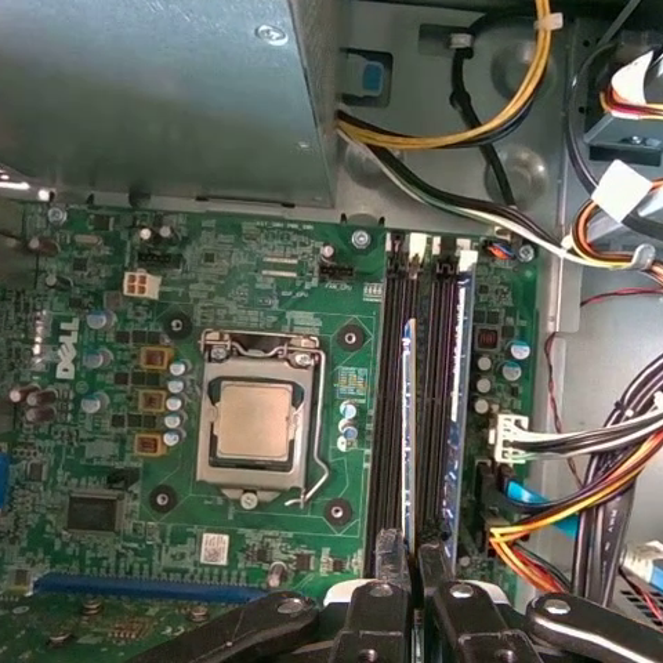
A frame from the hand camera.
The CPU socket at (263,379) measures 49 mm across.
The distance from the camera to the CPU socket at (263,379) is 232 mm.
